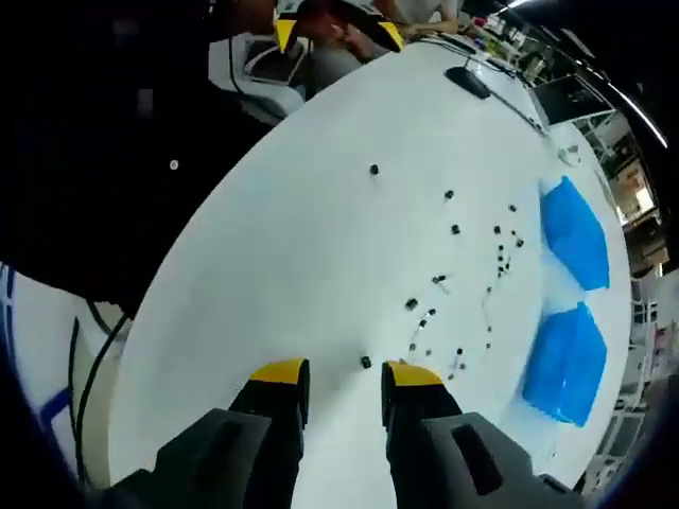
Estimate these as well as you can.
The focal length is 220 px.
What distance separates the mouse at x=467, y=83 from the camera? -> The depth is 289 millimeters.
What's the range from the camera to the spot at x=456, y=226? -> The camera is 189 millimeters from the spot at x=456, y=226.
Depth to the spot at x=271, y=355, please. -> 142 millimeters, roughly.
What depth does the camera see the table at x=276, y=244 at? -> 166 millimeters, roughly.
